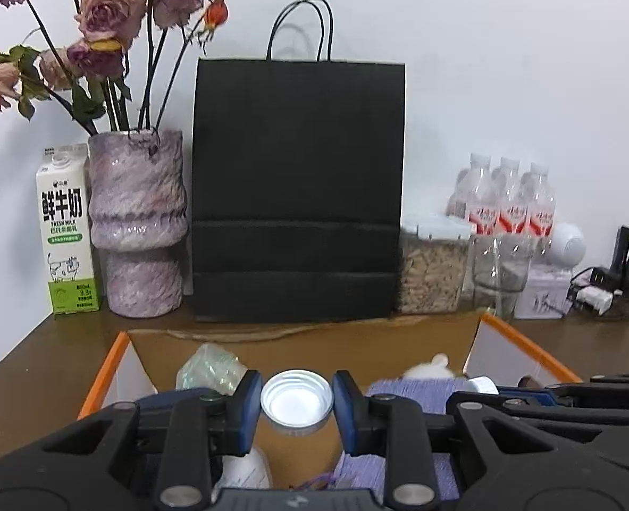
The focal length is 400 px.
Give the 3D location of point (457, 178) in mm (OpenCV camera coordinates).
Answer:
(226, -124, 594)

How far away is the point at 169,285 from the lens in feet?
1.62

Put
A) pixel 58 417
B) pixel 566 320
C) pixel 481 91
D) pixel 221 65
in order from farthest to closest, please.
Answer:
pixel 481 91 > pixel 566 320 > pixel 221 65 > pixel 58 417

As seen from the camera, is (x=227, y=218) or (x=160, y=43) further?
(x=227, y=218)

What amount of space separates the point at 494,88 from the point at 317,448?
0.59 meters

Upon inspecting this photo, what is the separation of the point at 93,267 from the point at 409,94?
0.52 metres

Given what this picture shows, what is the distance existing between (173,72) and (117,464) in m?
0.55

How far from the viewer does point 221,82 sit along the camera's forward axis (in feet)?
1.40

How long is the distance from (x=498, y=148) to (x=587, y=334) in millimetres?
323

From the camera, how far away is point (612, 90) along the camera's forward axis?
0.57 meters

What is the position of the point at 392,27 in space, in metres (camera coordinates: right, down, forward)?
(0.119, -0.345, 0.523)

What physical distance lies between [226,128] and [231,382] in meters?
0.29

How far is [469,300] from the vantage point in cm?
53.4

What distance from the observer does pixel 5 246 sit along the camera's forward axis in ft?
1.75

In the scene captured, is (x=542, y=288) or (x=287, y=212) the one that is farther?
(x=542, y=288)

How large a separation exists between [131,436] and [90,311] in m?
0.48

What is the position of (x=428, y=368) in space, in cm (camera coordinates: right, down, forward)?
(9.1, 8.9, 29.7)

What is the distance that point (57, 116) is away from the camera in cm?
49.9

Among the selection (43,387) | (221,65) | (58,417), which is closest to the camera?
(58,417)

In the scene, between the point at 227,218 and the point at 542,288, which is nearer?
the point at 227,218

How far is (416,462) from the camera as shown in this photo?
0.226ft

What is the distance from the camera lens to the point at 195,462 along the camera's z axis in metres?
0.07

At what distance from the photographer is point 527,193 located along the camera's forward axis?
22.98 inches
